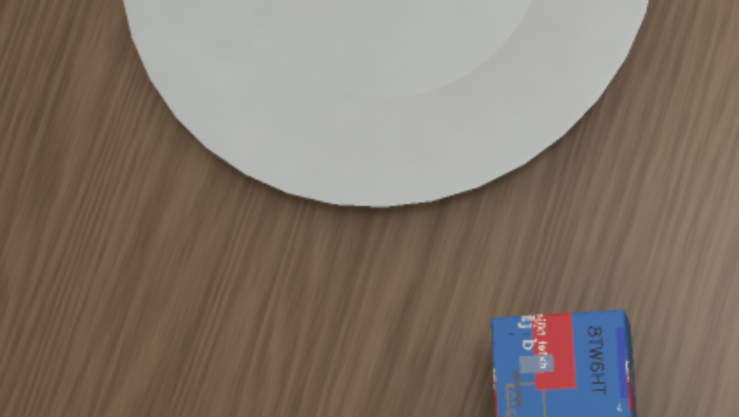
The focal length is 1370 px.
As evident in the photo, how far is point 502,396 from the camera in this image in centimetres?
48.4

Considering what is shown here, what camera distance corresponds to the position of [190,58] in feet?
2.004

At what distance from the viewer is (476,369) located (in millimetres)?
579

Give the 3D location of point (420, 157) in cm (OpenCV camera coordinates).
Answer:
(2.2, -2.2, 58.3)

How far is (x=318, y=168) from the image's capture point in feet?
1.933

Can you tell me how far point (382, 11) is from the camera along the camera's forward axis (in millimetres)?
607

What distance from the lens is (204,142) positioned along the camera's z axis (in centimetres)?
59.8

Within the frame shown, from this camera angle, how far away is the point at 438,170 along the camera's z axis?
1.895 feet

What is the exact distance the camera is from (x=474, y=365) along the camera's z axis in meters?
0.579

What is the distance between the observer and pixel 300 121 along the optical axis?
0.600m
